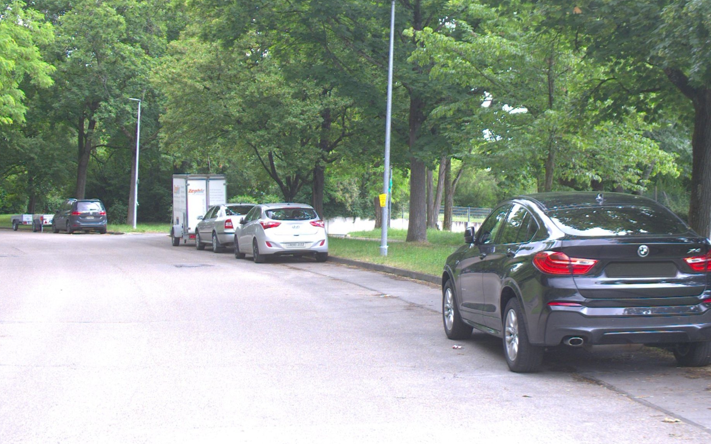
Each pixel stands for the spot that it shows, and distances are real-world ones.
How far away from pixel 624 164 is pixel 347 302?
21.8 ft

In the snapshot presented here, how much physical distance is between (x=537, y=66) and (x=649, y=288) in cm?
1296

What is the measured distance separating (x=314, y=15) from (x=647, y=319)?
2913 cm

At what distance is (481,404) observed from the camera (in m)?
10.2

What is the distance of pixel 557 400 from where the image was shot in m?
10.4

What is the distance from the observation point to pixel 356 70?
37.9m

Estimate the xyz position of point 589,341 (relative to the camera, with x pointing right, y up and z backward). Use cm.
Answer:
(200, -101, -1130)

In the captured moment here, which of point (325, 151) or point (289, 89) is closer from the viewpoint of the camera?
point (289, 89)

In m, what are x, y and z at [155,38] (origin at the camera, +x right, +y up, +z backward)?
(-9.86, 9.00, -65.14)

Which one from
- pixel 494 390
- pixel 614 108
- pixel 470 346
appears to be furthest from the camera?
pixel 614 108

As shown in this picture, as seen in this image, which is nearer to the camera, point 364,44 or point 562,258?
point 562,258

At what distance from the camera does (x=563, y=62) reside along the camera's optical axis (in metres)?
23.9

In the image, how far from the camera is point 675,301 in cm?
1127

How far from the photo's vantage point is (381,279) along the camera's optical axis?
87.5 feet

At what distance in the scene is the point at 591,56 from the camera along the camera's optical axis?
71.5 ft

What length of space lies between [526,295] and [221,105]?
30.9 m

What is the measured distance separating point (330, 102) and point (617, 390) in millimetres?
32152

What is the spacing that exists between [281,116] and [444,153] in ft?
38.8

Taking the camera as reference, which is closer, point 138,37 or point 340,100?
point 340,100

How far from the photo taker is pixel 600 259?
11.3 m

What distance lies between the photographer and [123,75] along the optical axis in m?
74.6

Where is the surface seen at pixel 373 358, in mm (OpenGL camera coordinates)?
(175, -1362, -13264)

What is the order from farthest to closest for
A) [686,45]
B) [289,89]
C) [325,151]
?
[325,151] → [289,89] → [686,45]
